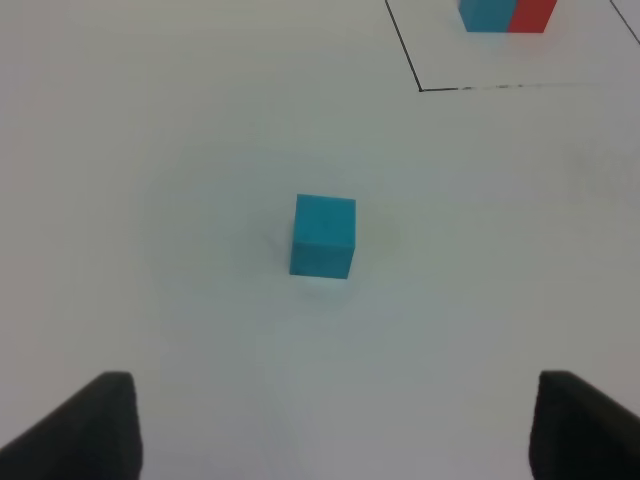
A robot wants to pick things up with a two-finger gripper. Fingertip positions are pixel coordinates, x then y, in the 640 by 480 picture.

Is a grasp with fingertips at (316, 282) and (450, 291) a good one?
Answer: No

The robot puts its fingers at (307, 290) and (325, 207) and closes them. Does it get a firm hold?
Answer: Yes

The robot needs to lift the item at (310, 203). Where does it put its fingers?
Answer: [[272, 244], [365, 251]]

